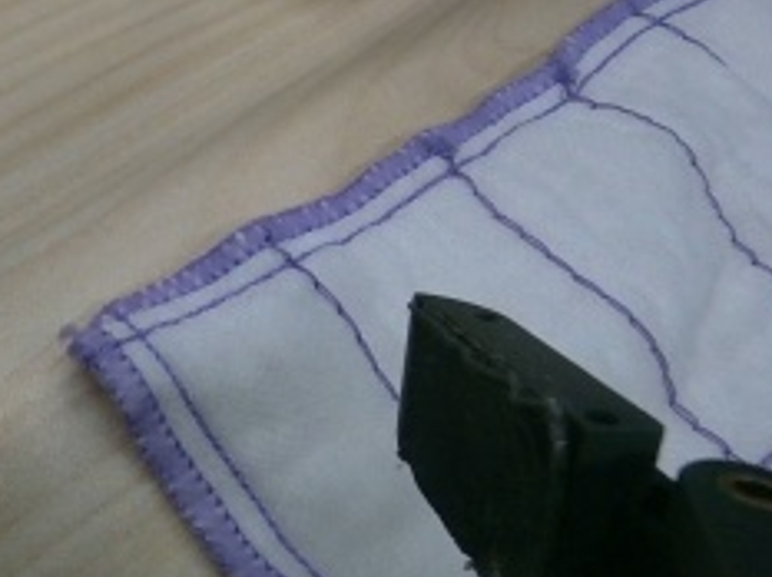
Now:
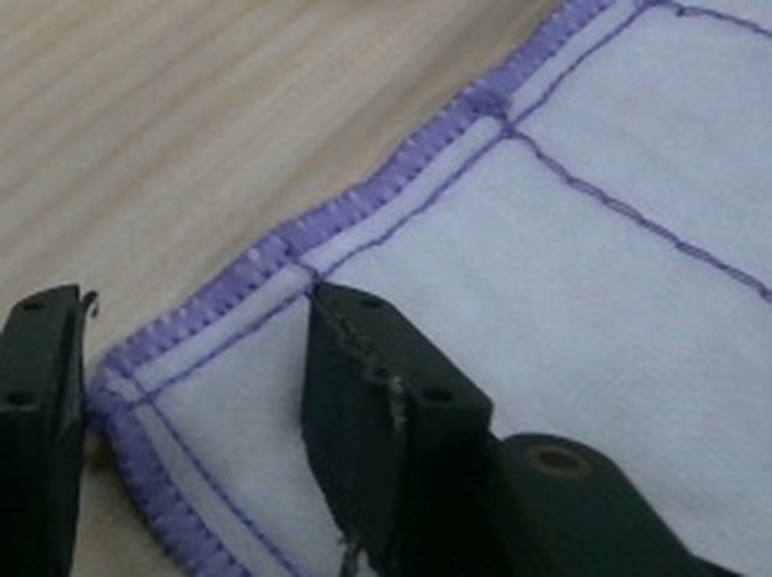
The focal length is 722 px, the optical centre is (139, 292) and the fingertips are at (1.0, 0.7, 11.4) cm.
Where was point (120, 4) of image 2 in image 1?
out of view
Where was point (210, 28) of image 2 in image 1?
out of view
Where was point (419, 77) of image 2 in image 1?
[346, 64]
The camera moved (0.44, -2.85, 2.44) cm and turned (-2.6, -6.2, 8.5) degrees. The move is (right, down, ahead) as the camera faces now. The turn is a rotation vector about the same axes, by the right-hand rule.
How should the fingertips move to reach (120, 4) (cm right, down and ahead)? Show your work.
In image 1: out of view, so can't triangulate
Depth ≈ 14.9 cm
Right of the camera = (x − centre x) × depth ÷ focal length = (120 − 139) × 14.9 ÷ 722 = -0.4 cm
Down from the camera = (y − centre y) × depth ÷ focal length = (4 − 292) × 14.9 ÷ 722 = -5.9 cm
Offset = (right, down, depth) − fingertips = (-0.4, -5.9, 14.9) − (1.0, 0.7, 11.4) = (-1.4, -6.6, 3.5) cm
Is that point where the fingertips would close? no
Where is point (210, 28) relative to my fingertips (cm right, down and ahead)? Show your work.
In image 1: out of view, so can't triangulate
Depth ≈ 14.5 cm
Right of the camera = (x − centre x) × depth ÷ focal length = (210 − 139) × 14.5 ÷ 722 = 1.4 cm
Down from the camera = (y − centre y) × depth ÷ focal length = (28 − 292) × 14.5 ÷ 722 = -5.3 cm
Offset = (right, down, depth) − fingertips = (1.4, -5.3, 14.5) − (1.0, 0.7, 11.4) = (0.4, -6.0, 3.1) cm
Is that point where the fingertips would close? no
